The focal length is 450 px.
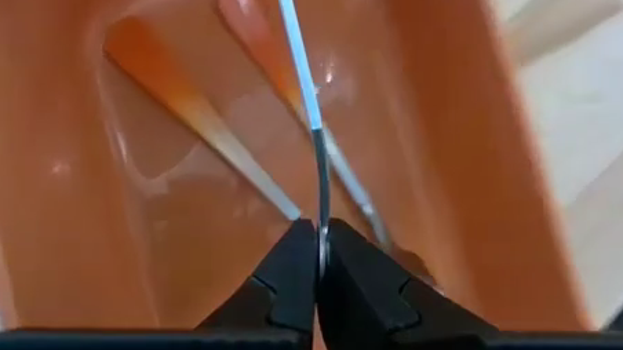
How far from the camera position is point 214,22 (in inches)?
6.64

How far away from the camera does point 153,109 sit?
16.1 cm

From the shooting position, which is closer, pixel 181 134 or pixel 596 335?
pixel 596 335

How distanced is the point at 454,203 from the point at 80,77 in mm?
147

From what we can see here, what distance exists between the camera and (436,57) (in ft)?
0.558

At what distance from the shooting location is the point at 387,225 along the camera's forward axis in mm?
185

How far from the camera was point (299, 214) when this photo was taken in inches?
6.77

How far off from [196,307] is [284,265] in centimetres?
9.6

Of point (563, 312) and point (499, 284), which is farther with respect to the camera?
point (499, 284)

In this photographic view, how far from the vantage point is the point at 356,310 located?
2.89 inches

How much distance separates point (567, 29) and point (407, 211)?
123 mm

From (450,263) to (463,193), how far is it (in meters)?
0.033

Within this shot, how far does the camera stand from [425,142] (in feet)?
0.612

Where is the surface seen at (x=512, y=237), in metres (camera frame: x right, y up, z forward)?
(0.069, -0.022, 0.160)

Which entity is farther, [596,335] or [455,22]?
[455,22]

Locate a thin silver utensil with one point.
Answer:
(292, 44)

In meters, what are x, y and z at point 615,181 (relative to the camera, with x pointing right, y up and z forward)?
(0.145, -0.003, 0.222)

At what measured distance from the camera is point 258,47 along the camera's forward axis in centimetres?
17.2
